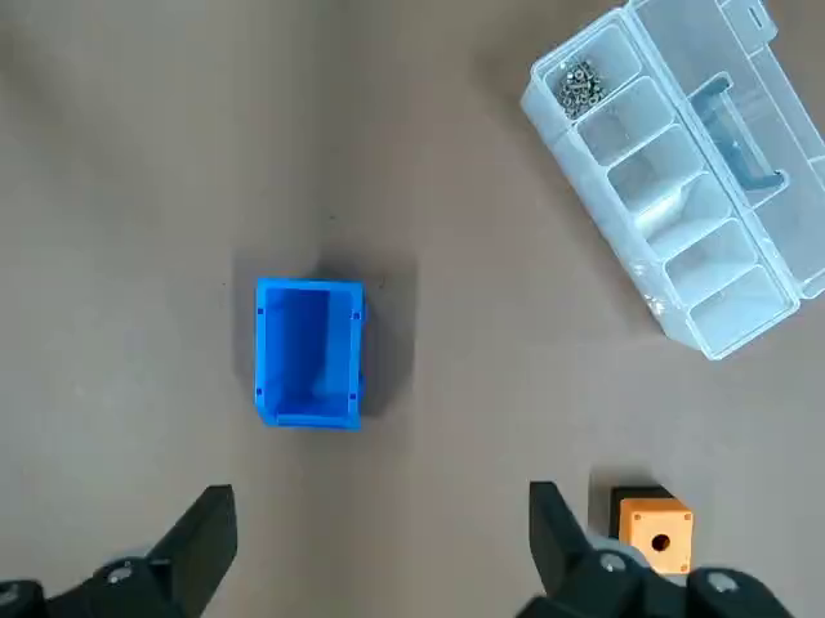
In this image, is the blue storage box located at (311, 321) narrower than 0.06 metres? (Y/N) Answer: N
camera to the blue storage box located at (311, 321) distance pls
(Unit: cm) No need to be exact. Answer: 60
